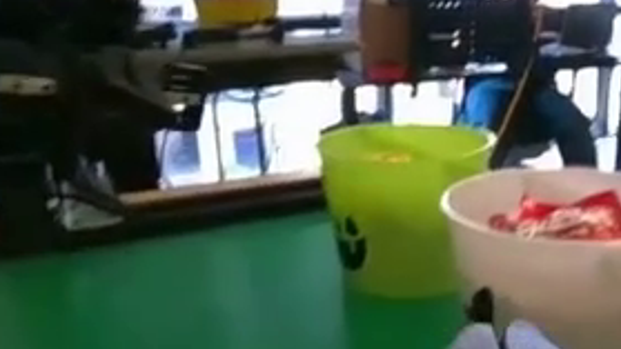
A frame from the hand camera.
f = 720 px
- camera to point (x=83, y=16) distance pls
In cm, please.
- That's 59.1 cm.
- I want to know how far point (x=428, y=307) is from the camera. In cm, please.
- The depth is 54.6 cm.
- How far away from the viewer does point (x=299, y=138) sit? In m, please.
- I'd estimate 3.553 m.
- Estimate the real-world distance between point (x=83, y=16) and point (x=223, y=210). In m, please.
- That's roughly 0.267 m.
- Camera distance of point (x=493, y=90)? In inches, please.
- Around 121.1 in.
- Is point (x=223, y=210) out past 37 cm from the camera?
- Yes.
